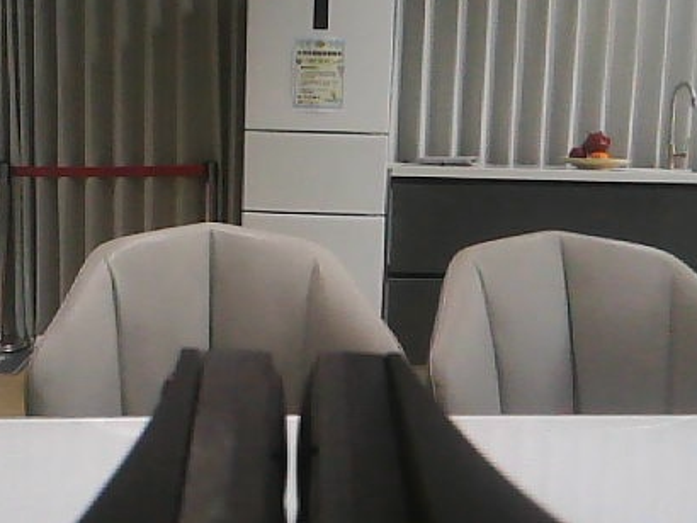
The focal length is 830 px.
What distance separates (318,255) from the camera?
3.949ft

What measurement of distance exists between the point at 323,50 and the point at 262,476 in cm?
323.2

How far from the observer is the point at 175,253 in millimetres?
1162

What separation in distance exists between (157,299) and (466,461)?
1084 millimetres

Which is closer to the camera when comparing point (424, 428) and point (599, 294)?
point (424, 428)

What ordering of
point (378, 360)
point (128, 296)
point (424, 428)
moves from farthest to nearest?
point (128, 296), point (378, 360), point (424, 428)

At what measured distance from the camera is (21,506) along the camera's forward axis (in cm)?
65.3

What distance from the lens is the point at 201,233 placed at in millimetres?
1200

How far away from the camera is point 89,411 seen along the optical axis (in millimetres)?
1036

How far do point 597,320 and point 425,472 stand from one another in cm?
122.8

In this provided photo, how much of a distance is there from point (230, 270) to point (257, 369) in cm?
109.0

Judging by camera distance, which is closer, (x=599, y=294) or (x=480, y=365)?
(x=480, y=365)

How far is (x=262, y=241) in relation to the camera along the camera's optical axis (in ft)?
3.939

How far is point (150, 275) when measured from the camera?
3.722 feet

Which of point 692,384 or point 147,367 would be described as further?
point 692,384

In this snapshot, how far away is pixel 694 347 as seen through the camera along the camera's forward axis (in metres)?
1.206

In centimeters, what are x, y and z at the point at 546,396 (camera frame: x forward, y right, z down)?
(123.7, 28.3, 19.3)

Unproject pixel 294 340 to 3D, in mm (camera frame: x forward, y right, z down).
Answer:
(1155, -74, 109)

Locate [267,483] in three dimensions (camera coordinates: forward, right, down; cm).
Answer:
(8.6, -0.8, 2.3)

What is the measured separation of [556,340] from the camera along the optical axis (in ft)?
4.118

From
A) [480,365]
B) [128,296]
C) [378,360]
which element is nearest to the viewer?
[378,360]

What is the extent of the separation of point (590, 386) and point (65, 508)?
823 mm
